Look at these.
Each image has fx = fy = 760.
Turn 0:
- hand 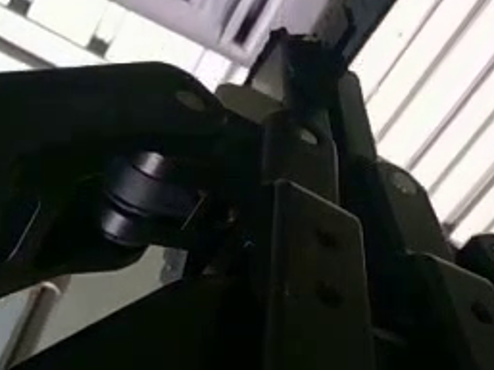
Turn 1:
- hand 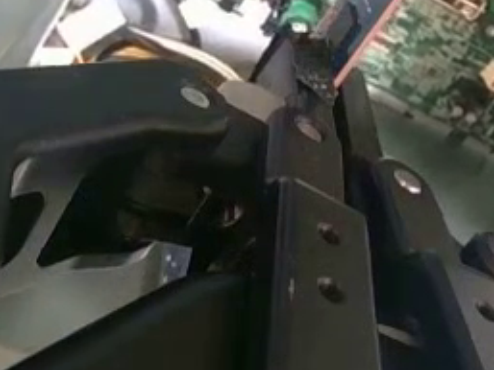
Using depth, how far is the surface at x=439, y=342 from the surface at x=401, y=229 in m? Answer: 0.025 m
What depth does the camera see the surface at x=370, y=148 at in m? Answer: 0.135 m
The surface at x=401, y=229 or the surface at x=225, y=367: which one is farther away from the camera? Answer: The surface at x=401, y=229
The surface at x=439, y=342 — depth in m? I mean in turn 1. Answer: 0.088 m
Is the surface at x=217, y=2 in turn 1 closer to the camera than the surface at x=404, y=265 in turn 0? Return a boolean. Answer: False
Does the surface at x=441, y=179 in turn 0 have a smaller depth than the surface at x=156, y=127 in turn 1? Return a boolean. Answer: False
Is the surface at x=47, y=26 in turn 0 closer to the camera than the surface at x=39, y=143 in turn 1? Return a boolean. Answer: False
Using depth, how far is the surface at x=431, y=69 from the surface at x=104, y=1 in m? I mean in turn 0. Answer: 0.152 m
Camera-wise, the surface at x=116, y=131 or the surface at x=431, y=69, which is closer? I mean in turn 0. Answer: The surface at x=116, y=131
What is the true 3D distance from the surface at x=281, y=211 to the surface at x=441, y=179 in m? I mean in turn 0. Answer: 0.300 m
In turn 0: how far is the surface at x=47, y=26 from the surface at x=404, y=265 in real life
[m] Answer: 0.284 m
